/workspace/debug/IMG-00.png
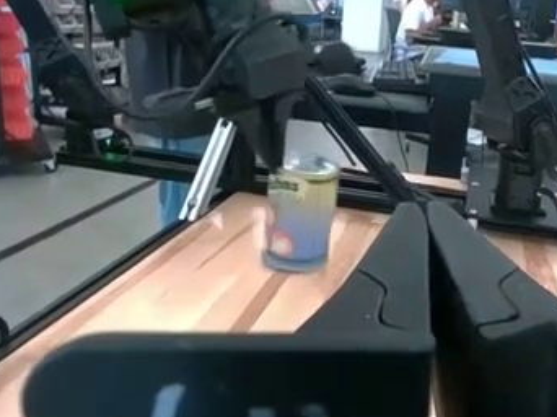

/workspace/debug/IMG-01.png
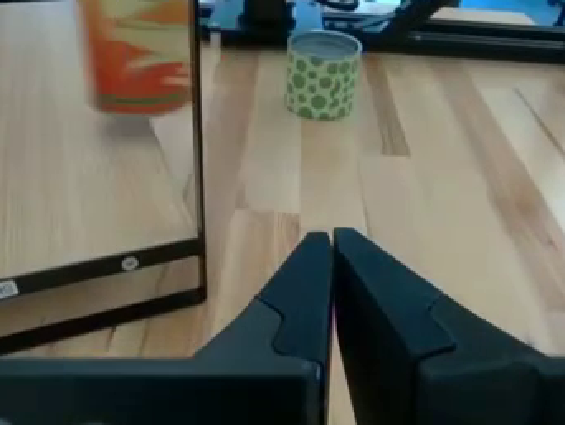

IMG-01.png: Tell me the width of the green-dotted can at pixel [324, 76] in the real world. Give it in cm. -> 6.0 cm
